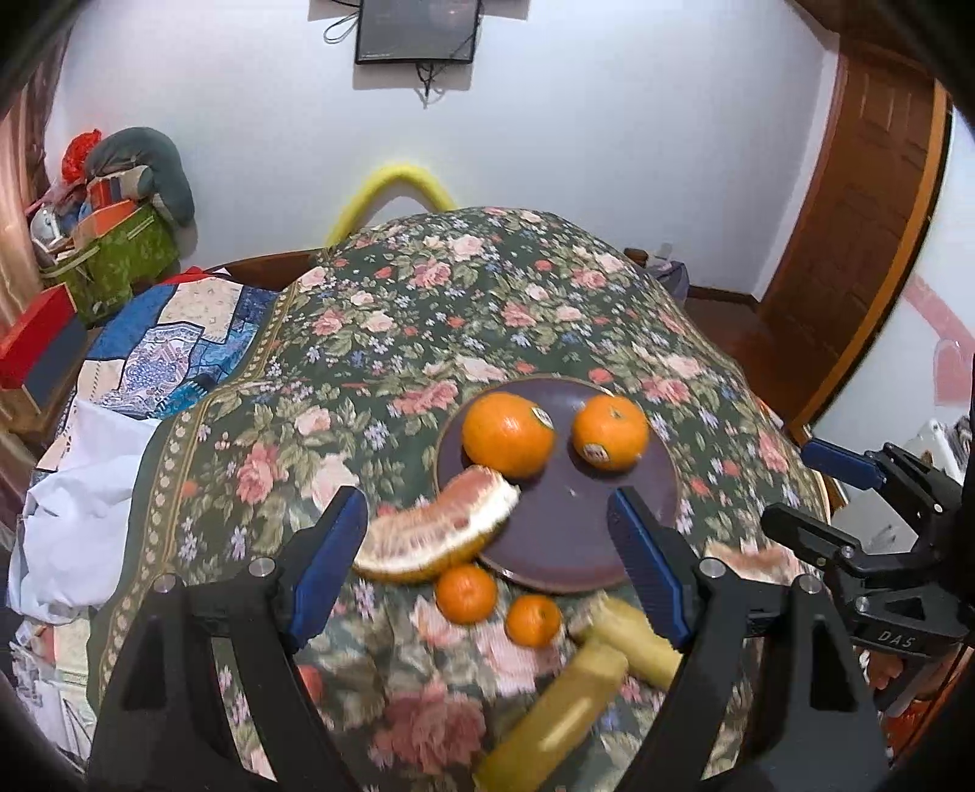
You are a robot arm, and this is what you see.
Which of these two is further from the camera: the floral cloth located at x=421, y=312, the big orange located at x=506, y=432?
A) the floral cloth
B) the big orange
A) the floral cloth
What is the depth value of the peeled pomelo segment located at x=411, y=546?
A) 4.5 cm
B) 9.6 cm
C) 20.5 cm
C) 20.5 cm
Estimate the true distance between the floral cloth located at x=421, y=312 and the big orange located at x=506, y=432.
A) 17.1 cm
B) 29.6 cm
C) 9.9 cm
B) 29.6 cm
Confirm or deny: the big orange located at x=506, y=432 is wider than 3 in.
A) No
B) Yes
A) No
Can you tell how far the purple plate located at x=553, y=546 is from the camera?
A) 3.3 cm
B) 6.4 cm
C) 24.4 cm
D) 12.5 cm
C) 24.4 cm
